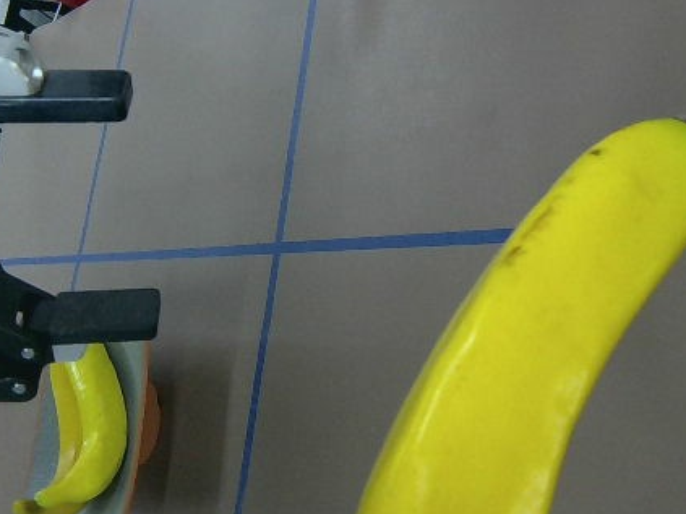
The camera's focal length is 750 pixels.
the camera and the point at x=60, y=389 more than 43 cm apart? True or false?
true

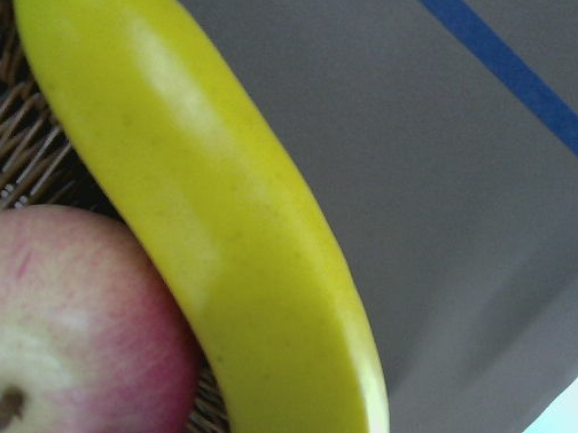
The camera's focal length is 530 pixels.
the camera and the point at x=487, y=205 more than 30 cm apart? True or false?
false

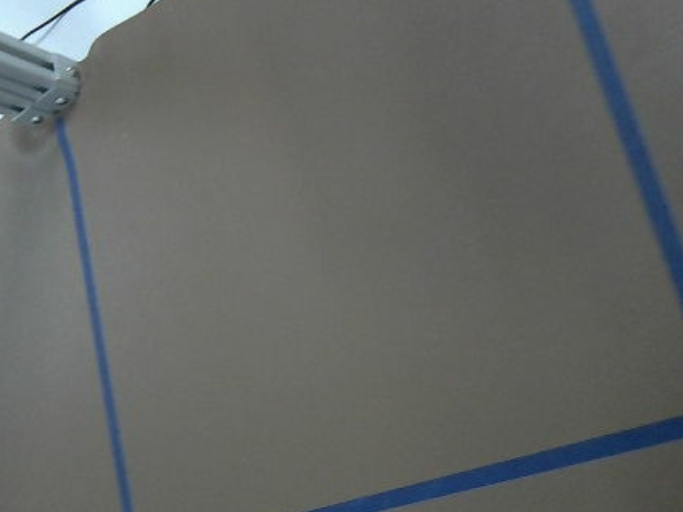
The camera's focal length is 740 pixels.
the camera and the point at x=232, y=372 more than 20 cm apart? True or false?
true

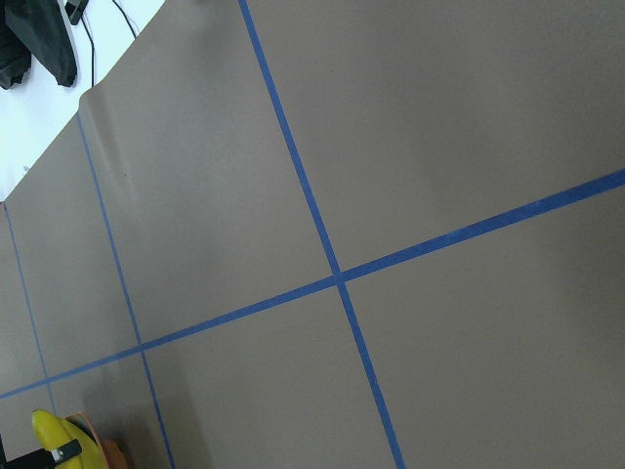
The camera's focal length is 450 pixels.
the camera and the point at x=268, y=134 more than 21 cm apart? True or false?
true

